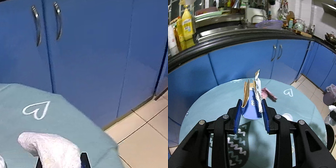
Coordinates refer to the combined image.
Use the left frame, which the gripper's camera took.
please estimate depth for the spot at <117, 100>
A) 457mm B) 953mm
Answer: B
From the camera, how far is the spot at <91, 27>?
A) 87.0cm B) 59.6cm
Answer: B
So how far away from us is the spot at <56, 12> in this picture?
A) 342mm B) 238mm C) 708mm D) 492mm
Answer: D
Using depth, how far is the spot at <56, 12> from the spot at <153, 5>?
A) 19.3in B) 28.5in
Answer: A
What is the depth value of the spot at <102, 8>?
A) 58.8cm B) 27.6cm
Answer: A
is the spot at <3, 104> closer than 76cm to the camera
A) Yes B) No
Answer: A
